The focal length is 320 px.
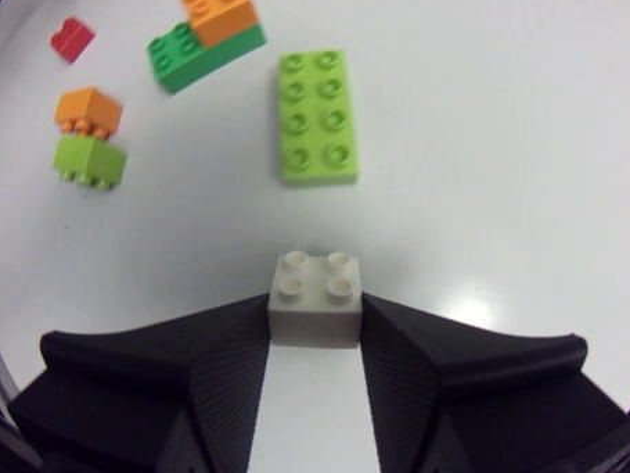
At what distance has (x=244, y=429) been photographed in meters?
0.073

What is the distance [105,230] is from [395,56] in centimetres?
18.7

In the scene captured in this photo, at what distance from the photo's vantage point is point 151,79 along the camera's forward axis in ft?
0.512

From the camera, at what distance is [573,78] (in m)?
0.134

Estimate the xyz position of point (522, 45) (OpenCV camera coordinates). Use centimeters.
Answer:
(13.1, -11.8, 13.8)

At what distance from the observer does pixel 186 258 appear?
0.147 metres

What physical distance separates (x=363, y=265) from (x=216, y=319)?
0.269 feet

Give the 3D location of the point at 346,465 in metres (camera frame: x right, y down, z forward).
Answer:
(0.016, 0.122, 0.135)

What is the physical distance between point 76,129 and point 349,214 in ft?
0.519

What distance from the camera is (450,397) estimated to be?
40 millimetres

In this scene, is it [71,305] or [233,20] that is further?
[71,305]

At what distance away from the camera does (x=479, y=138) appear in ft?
0.453

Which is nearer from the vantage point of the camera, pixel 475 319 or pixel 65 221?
pixel 475 319

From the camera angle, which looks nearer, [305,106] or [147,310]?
[305,106]

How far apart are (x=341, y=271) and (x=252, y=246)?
0.160 ft

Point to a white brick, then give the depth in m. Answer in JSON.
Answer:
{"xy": [316, 297], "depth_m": 0.108}

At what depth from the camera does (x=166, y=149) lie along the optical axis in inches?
5.96

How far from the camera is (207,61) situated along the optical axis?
0.466 feet
